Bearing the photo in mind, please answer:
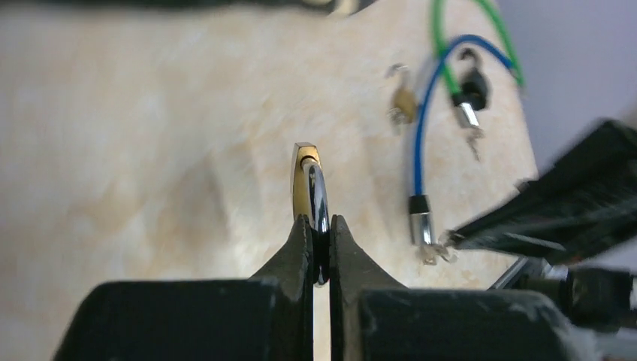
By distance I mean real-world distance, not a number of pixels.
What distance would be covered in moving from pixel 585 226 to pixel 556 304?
35.7cm

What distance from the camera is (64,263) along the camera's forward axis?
0.617 ft

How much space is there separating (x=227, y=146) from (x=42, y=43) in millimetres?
128

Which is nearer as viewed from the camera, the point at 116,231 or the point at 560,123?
the point at 116,231

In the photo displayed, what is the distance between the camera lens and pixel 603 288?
1.455 feet

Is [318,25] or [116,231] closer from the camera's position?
[116,231]

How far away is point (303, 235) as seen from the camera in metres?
0.11

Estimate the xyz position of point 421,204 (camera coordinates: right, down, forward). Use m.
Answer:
(0.116, 0.029, 0.386)

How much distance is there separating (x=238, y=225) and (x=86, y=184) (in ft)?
0.34

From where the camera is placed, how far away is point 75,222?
0.19 m

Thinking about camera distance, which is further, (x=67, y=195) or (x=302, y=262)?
(x=67, y=195)

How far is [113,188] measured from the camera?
0.21 m

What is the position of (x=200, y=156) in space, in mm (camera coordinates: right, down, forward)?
(-94, -19, 247)

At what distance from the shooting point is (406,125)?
1.386ft

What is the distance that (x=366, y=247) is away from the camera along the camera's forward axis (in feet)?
1.13

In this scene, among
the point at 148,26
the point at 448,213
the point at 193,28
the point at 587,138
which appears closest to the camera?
the point at 587,138

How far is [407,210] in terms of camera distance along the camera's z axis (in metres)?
0.40

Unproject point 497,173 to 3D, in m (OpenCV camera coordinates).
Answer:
(0.313, -0.013, 0.580)

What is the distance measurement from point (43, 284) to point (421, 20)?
1.722ft

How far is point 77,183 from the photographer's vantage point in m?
0.20

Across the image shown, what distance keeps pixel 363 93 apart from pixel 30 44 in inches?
11.46

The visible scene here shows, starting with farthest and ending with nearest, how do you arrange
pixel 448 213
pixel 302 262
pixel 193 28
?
pixel 448 213 → pixel 193 28 → pixel 302 262

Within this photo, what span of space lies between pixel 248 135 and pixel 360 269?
21.4 cm
